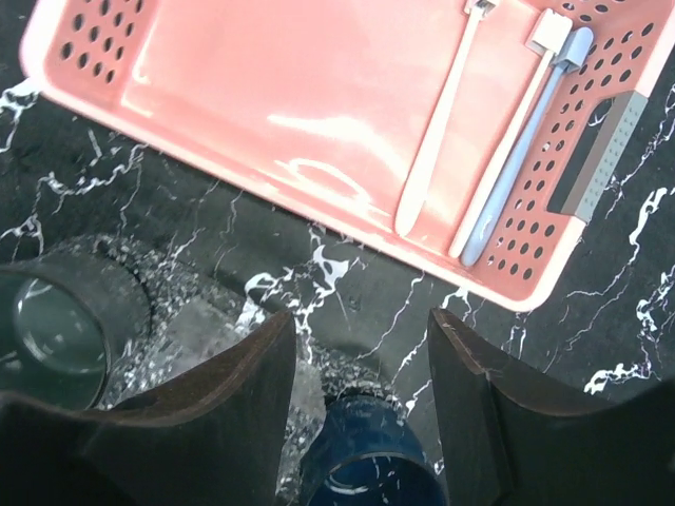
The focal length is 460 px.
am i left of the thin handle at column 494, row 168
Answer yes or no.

yes

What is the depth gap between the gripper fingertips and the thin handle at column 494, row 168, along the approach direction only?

17.9 centimeters

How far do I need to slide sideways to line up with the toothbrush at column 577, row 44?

right 15.4 centimeters

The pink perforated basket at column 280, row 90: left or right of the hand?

left

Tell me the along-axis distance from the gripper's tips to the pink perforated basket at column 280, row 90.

19.7 centimeters

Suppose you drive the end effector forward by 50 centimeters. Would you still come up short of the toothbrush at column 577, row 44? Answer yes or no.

no

